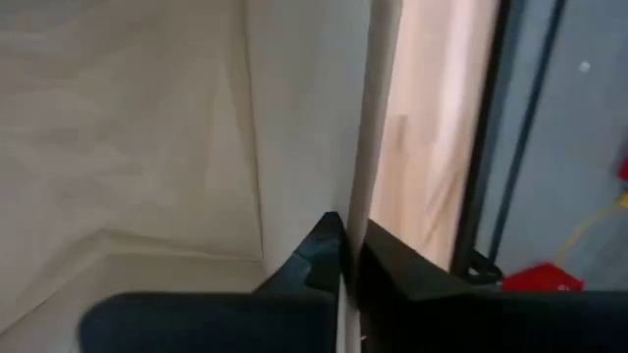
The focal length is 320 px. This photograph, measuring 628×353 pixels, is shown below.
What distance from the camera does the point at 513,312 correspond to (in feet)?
0.11

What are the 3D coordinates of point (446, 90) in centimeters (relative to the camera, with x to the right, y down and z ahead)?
(13.9, -8.8, 32.5)

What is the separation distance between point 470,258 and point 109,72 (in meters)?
0.46

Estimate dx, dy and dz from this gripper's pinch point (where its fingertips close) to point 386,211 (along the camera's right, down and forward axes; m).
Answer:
(0.075, 0.021, 0.253)

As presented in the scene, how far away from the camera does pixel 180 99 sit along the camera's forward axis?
0.786ft

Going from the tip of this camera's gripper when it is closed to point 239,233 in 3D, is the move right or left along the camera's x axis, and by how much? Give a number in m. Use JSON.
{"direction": "left", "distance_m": 0.072}

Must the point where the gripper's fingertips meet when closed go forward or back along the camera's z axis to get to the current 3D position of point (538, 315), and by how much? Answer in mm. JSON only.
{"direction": "back", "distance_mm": 75}

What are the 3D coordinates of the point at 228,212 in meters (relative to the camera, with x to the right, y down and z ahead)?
(-0.071, 0.031, 0.274)

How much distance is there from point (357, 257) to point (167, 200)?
223mm

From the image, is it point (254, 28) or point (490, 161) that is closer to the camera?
point (254, 28)

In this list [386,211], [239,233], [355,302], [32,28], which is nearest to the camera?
[355,302]

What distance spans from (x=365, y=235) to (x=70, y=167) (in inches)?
9.56

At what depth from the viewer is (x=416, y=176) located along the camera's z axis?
358mm

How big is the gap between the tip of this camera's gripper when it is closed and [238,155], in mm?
175

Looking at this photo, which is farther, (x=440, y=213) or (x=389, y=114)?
(x=440, y=213)

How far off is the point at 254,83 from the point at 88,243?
0.19 meters

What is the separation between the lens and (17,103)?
0.20 metres

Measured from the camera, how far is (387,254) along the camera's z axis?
2.92 inches

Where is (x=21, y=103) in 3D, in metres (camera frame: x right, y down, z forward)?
(-0.189, -0.048, 0.206)

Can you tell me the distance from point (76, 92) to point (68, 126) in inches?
1.01

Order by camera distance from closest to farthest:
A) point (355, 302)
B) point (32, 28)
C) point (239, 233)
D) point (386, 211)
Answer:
point (355, 302) → point (32, 28) → point (239, 233) → point (386, 211)

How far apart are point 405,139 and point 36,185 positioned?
1.043 ft

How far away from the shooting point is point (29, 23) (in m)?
0.19

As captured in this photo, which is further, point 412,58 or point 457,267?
point 457,267

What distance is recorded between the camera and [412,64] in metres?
0.30

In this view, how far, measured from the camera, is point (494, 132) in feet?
1.20

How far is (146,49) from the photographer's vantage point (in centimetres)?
21.9
